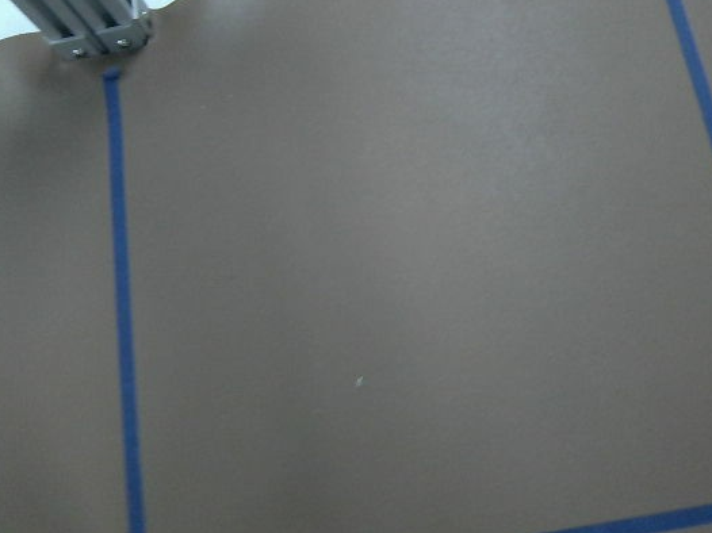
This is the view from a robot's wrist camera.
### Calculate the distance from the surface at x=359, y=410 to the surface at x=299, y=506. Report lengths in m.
about 0.065 m

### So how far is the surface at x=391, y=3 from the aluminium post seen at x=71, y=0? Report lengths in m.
about 0.214 m

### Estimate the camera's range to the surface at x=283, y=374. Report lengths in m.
about 0.393 m

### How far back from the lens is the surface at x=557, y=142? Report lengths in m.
about 0.407 m

